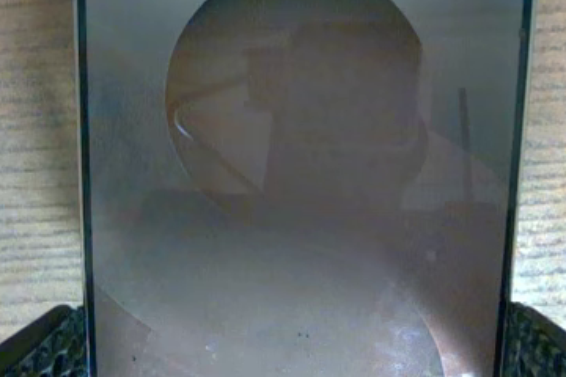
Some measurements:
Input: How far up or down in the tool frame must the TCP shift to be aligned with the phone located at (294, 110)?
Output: Up by 1.5 in.
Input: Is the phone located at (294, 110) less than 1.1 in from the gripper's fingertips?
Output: No.
